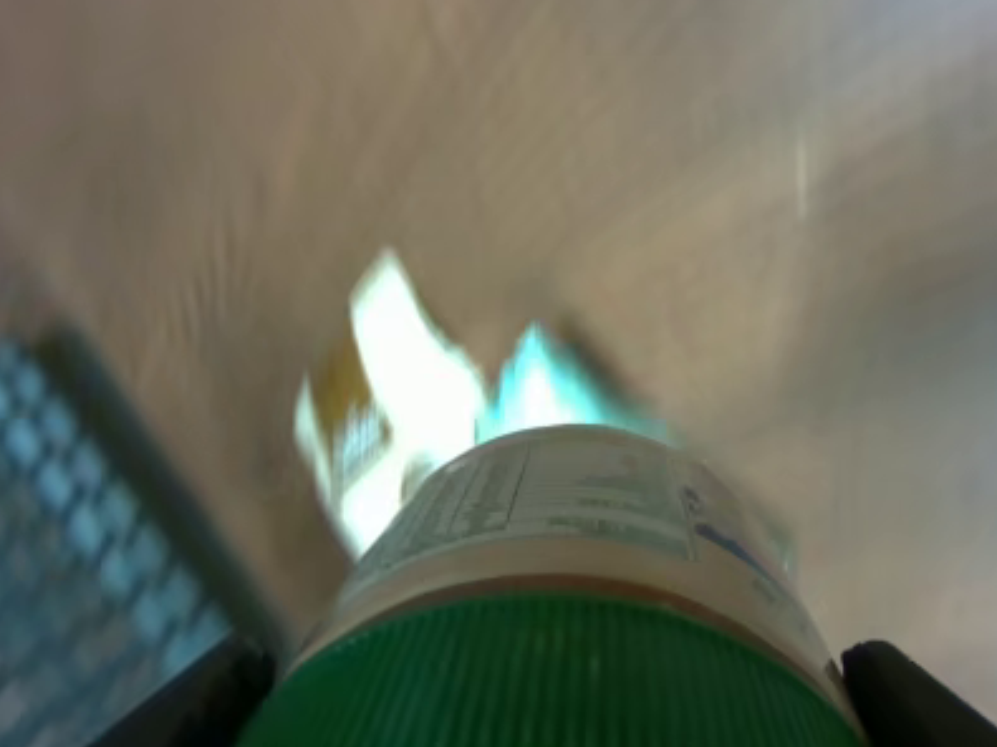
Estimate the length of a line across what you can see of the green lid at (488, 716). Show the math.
Physical size ≈ 5.1 cm
Edges: (258, 716), (839, 716)
Size in the image = 839 - 258 = 581 px
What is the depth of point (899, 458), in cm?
25.9
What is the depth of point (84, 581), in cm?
53.6
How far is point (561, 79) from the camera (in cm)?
26.8
